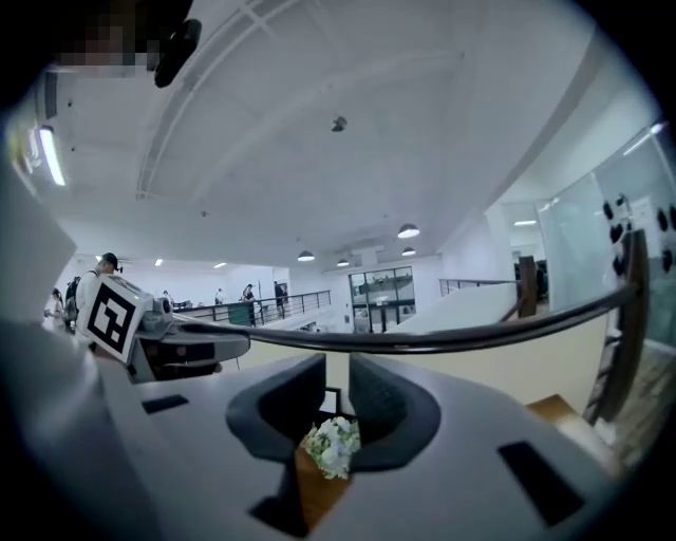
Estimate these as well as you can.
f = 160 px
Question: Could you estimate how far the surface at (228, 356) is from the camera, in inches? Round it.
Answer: Approximately 6 inches

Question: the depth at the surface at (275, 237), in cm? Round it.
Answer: Approximately 480 centimeters

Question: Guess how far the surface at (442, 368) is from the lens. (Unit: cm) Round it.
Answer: Approximately 39 centimeters

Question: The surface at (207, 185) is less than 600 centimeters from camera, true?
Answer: Yep

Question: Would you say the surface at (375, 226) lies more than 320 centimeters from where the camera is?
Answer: Yep

